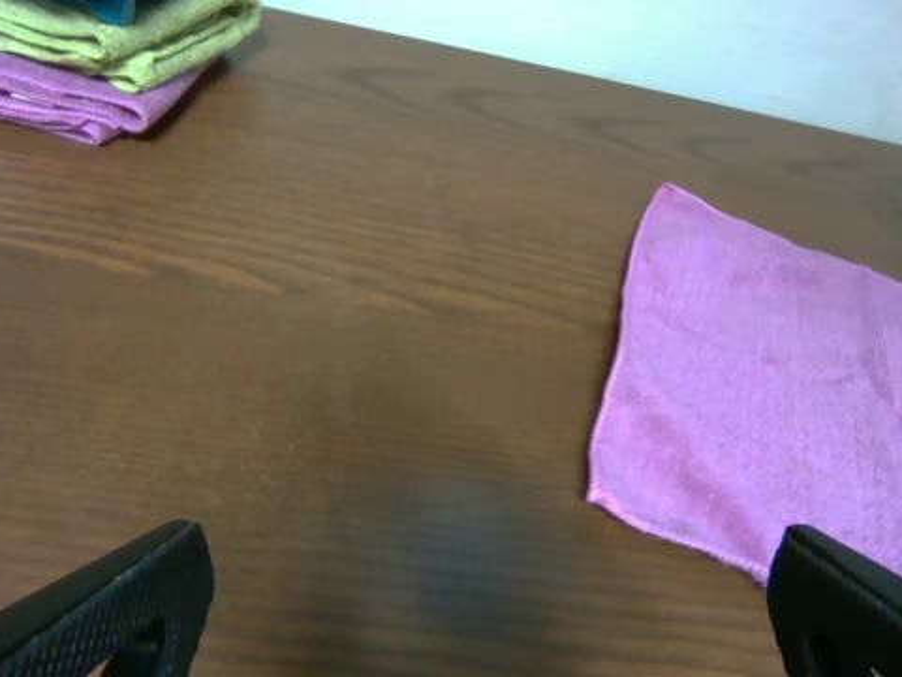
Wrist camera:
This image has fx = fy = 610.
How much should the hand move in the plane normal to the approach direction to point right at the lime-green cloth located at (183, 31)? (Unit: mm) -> It's 194 millimetres left and 79 millimetres up in the gripper's frame.
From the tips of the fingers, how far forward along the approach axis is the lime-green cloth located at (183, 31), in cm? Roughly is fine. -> Estimated 36 centimetres.
